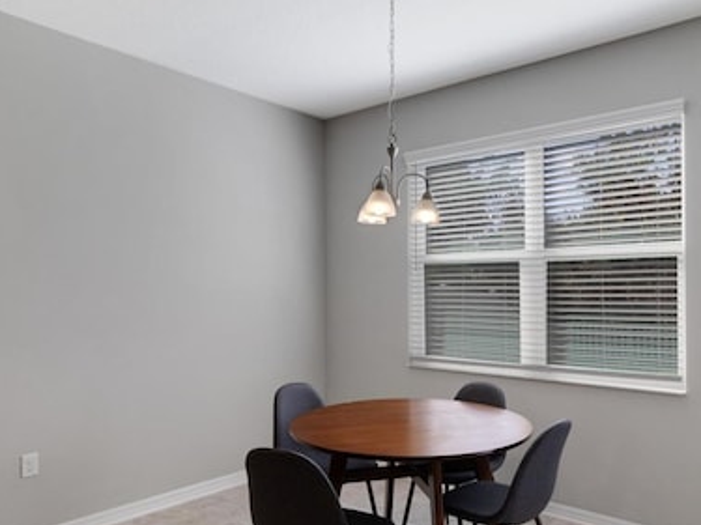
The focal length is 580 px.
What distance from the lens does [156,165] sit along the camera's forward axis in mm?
3732

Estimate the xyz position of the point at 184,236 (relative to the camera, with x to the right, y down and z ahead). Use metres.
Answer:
(-1.07, -0.16, 3.85)

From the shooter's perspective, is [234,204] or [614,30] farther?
[234,204]

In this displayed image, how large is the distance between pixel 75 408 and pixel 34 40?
199cm

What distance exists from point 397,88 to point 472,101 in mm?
538

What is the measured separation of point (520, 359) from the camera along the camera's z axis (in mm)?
3551

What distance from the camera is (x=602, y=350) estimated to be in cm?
321

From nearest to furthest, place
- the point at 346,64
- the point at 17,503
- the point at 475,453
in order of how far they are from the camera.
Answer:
the point at 475,453 → the point at 17,503 → the point at 346,64

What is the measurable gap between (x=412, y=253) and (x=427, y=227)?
8.5 inches

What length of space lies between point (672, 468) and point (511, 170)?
1968mm

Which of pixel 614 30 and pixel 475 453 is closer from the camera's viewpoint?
pixel 475 453

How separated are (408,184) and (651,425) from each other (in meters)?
2.25

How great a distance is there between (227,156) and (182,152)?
0.34m

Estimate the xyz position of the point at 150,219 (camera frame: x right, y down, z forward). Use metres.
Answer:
(-1.22, -0.25, 3.68)

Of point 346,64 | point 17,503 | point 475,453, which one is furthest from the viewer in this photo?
point 346,64

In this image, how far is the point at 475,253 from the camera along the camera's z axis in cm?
385

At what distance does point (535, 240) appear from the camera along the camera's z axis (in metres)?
3.52

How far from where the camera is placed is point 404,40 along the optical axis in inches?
130

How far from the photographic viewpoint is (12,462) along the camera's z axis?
119 inches

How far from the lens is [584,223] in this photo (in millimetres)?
3316

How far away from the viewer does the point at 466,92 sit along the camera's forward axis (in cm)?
388

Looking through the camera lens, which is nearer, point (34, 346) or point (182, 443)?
point (34, 346)

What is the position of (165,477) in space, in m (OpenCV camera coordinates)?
(-1.17, 1.37, 3.64)
